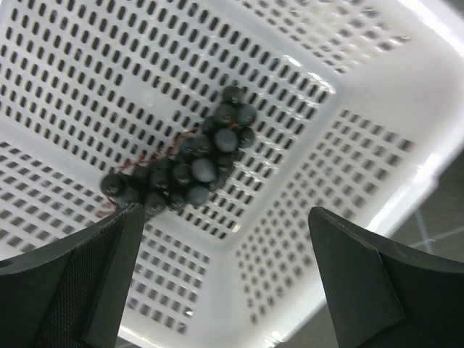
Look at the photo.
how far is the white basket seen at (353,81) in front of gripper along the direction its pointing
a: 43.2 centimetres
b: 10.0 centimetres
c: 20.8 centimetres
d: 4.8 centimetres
b: 10.0 centimetres
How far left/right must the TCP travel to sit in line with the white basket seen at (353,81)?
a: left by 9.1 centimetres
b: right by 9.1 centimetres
b: right by 9.1 centimetres
